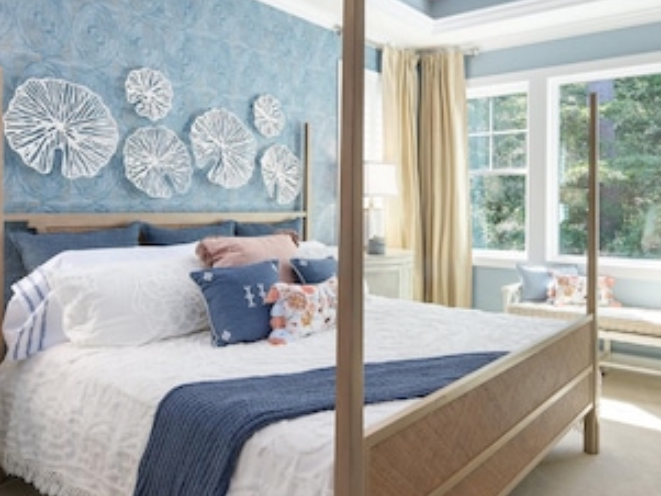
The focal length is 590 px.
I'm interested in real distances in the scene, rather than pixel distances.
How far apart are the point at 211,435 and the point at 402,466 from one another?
0.54 meters

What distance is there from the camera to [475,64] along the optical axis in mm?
5095

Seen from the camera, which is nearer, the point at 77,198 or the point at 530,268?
the point at 77,198

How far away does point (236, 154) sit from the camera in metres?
3.80

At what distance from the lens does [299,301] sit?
2.67 meters

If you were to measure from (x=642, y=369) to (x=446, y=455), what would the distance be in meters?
2.89

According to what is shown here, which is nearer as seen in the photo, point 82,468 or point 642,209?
point 82,468

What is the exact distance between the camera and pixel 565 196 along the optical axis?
4.78 meters

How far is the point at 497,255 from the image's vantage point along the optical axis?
5.11 m

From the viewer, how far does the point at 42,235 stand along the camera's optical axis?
112 inches

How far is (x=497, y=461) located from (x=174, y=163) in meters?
2.37

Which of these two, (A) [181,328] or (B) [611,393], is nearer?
(A) [181,328]

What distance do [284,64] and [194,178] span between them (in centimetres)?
112

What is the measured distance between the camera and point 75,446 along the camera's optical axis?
2.26 metres

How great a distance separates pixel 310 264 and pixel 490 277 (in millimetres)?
2584

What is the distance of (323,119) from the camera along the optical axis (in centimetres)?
446

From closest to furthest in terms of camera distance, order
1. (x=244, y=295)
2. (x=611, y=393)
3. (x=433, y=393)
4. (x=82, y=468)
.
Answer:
(x=433, y=393) → (x=82, y=468) → (x=244, y=295) → (x=611, y=393)

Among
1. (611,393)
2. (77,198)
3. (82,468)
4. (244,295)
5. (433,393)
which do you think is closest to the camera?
(433,393)

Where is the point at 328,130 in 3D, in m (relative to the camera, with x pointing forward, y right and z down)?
(4.51, 0.00, -0.90)

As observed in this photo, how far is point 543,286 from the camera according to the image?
4.47 meters

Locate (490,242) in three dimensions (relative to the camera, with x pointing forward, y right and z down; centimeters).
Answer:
(525, 147, -6)

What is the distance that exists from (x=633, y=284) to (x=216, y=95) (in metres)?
3.28

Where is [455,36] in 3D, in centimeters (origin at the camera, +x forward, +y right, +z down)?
(475, 105, -176)
